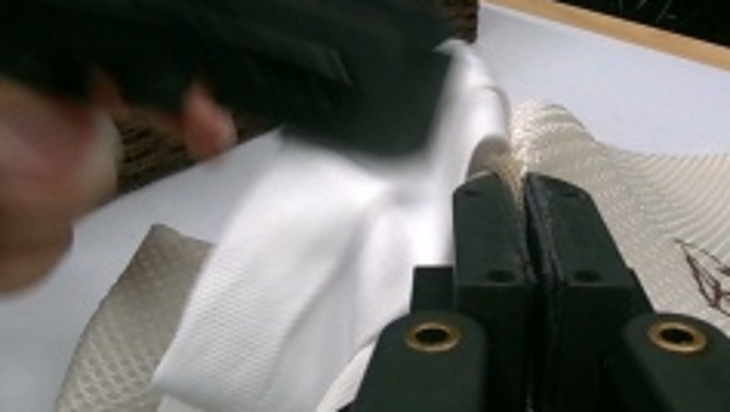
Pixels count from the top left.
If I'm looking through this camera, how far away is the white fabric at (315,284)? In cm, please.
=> 14.3 centimeters
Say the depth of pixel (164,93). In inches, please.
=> 5.6 inches
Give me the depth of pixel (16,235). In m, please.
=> 0.157 meters
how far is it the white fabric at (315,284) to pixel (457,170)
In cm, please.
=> 3.8 centimeters
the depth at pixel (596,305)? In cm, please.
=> 7.4 centimeters
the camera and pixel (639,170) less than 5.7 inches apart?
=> No
